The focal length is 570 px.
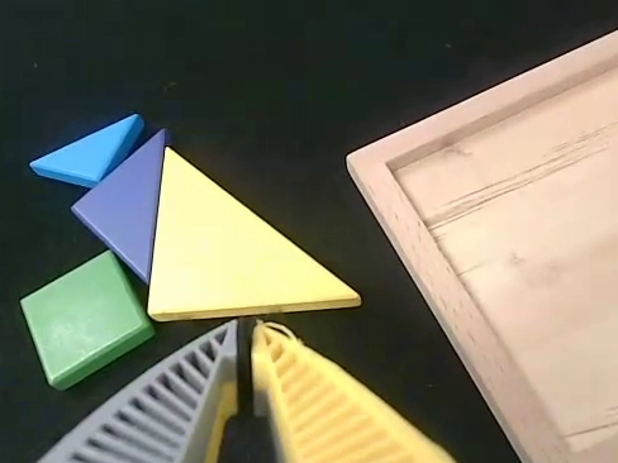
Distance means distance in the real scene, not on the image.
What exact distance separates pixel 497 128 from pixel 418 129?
2.6 centimetres

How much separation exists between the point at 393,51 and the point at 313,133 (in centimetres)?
4.6

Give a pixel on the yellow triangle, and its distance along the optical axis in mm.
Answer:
(224,256), 180 mm

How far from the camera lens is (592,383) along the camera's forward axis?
15.1cm

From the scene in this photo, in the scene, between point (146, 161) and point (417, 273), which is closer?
point (417, 273)

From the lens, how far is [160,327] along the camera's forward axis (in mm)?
178

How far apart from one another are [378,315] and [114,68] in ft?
0.513

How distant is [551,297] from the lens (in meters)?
0.164

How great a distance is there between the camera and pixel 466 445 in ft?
0.494

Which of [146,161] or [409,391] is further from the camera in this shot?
[146,161]

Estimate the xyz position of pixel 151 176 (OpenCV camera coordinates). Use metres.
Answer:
(-0.056, -0.019, 0.200)

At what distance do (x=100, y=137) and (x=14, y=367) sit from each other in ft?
0.287

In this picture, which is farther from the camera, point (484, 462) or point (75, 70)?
point (75, 70)

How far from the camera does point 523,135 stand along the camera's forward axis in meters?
0.190

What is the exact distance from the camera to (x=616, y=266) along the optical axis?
0.165 meters

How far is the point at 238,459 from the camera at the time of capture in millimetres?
157

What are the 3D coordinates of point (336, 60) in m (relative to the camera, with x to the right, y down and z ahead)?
(0.010, -0.066, 0.221)

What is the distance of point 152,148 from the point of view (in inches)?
8.12
